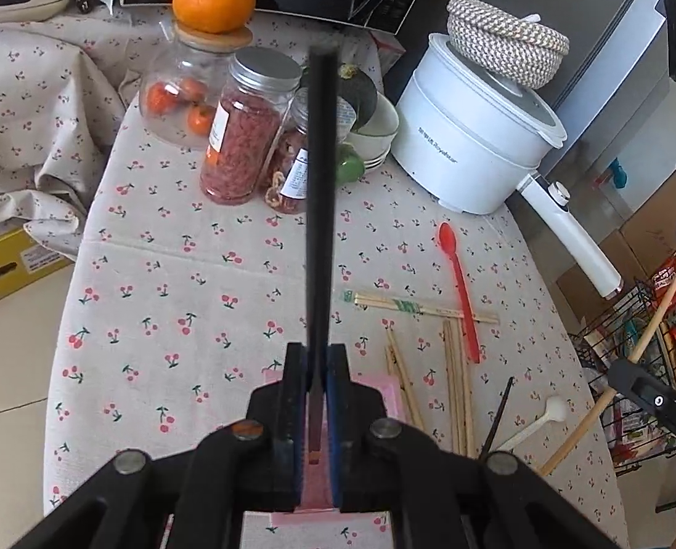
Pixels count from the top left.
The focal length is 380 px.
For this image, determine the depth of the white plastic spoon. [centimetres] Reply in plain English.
The camera is 35.8 cm from the white plastic spoon.
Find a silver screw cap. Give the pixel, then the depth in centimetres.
267,67, 25.5 cm
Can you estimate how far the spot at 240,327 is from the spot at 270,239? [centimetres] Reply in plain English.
That's roughly 9.7 cm.
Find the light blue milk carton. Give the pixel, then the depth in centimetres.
This image doesn't seem to have a light blue milk carton in it.
